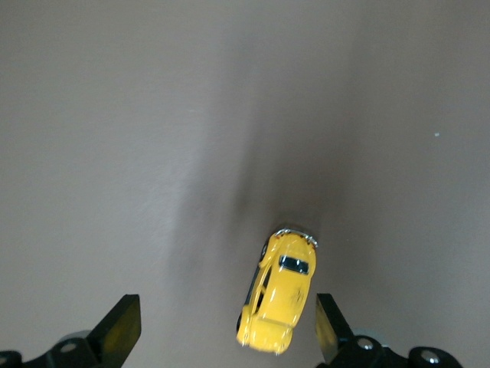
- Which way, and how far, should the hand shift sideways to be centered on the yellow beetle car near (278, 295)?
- right 3.4cm
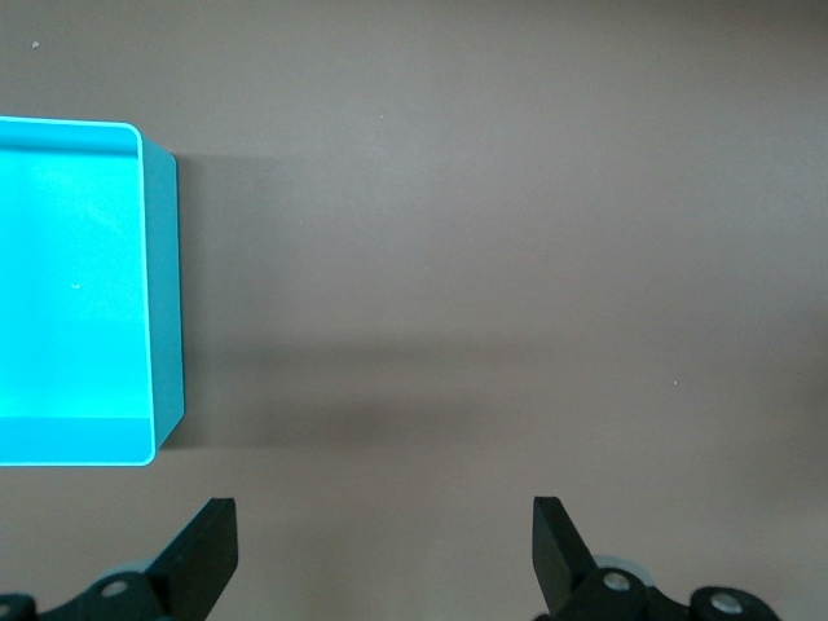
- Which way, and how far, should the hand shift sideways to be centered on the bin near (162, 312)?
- left 25.0cm
